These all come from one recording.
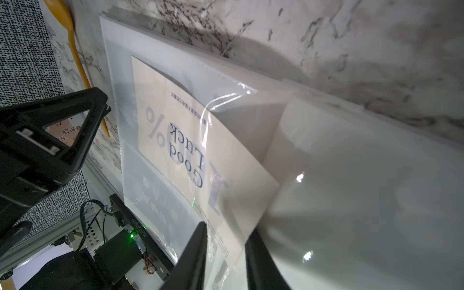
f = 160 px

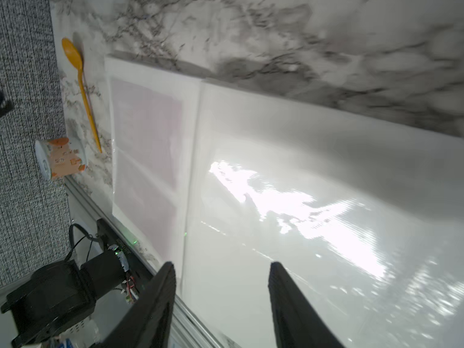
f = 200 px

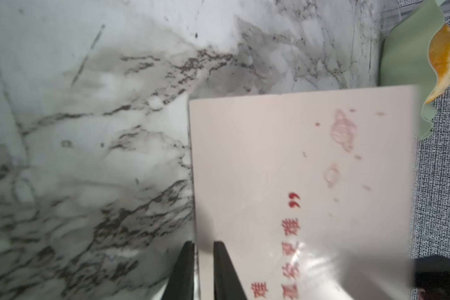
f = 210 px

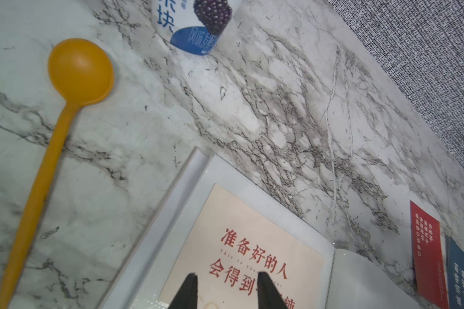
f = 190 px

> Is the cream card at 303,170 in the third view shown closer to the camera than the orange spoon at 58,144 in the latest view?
yep
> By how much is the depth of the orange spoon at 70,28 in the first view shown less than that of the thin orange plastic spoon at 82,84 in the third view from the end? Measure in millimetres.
150
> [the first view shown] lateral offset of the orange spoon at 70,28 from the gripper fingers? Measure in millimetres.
198 left
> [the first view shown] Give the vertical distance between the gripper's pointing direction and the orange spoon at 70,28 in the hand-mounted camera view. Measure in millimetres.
115 up
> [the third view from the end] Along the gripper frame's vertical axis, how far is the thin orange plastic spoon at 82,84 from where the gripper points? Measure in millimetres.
41 up
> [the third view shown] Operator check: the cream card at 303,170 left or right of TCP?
right
